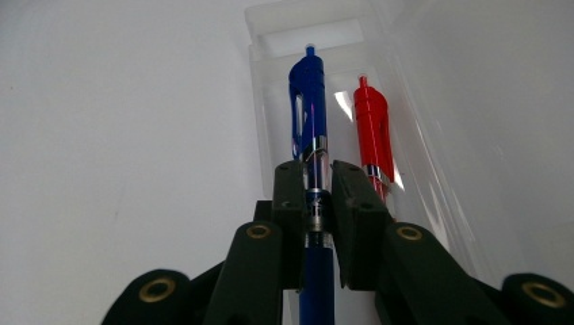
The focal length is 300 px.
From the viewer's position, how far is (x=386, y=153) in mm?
137

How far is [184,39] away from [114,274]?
146mm

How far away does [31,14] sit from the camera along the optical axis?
0.732 ft

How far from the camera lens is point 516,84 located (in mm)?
154

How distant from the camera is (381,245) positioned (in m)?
0.071

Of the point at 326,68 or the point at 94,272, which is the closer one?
the point at 94,272

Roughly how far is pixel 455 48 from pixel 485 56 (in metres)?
0.016

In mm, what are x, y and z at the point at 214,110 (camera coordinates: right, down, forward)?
(-41, -30, 169)

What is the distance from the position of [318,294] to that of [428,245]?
37 mm

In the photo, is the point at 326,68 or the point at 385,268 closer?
the point at 385,268

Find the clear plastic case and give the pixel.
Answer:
(406, 188)

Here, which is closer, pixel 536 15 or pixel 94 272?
pixel 94 272

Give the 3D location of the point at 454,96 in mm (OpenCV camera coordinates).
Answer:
(88, -35, 154)

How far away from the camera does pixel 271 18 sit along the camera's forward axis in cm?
17.8

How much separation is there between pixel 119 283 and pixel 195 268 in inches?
1.42

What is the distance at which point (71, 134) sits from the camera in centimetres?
17.2

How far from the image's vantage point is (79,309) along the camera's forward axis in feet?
0.432

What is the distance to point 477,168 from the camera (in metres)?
0.137
